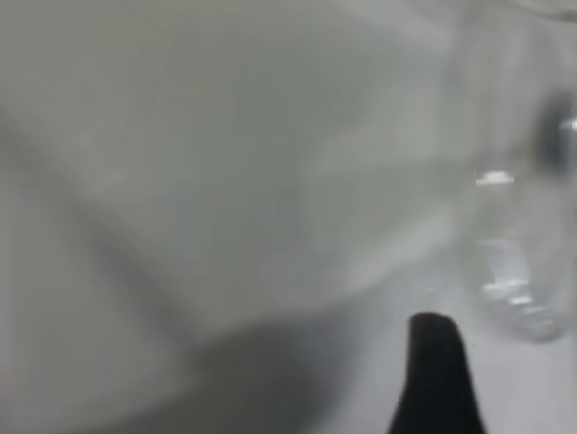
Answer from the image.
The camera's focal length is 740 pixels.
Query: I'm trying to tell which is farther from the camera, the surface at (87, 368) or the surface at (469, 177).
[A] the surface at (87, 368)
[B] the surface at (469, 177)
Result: B
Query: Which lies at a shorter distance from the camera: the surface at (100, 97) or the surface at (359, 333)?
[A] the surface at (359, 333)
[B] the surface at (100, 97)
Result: B
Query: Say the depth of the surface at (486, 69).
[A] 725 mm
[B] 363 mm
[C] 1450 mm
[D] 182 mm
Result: D
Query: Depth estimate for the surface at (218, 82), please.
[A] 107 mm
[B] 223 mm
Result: A
